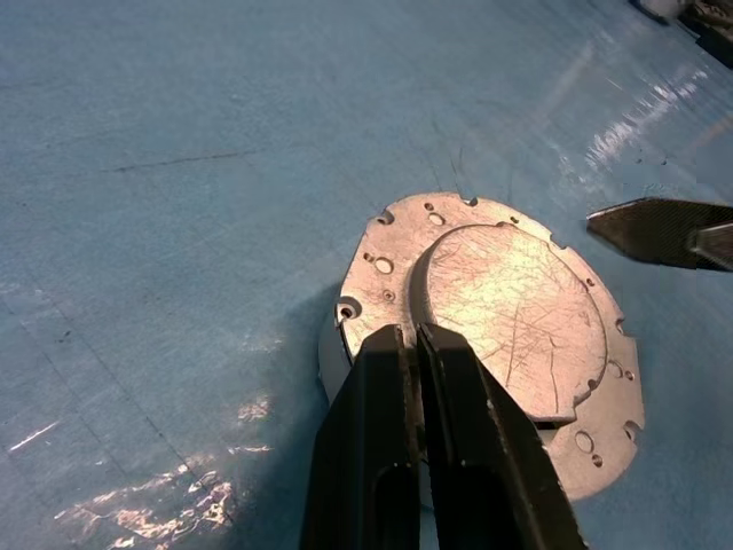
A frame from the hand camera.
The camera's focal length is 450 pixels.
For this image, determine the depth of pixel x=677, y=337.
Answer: Pixel x=677, y=337 sits about 22.8 centimeters away.
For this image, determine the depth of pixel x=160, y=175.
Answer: Pixel x=160, y=175 sits about 15.6 centimeters away.
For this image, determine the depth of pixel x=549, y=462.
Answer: Pixel x=549, y=462 sits about 6.4 centimeters away.
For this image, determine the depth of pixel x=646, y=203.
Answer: Pixel x=646, y=203 sits about 14.2 centimeters away.
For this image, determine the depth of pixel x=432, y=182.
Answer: Pixel x=432, y=182 sits about 21.6 centimeters away.
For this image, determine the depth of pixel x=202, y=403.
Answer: Pixel x=202, y=403 sits about 12.4 centimeters away.
